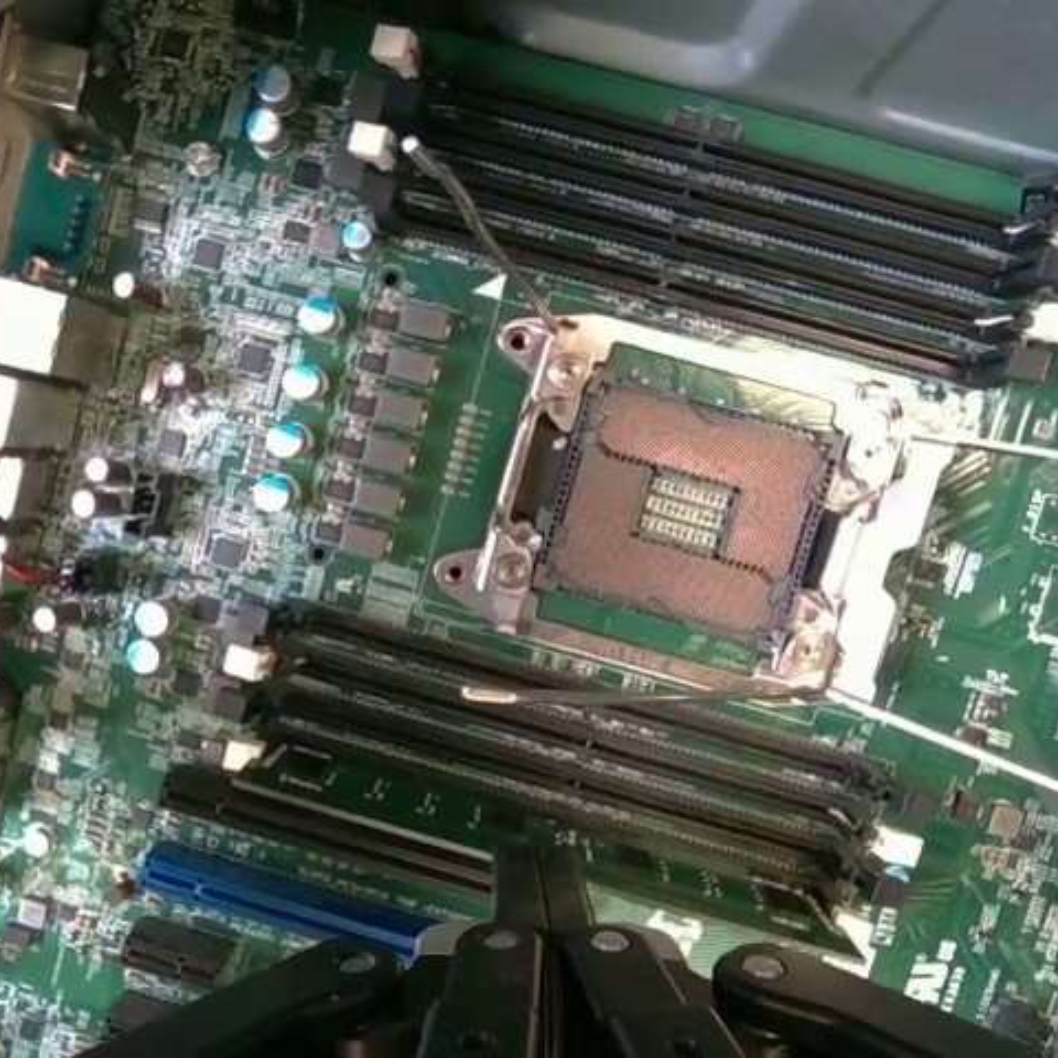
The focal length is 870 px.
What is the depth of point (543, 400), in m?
0.198
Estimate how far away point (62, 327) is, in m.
0.179
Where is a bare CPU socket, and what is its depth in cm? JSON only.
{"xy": [695, 497], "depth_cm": 20.0}
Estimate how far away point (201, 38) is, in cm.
20.0
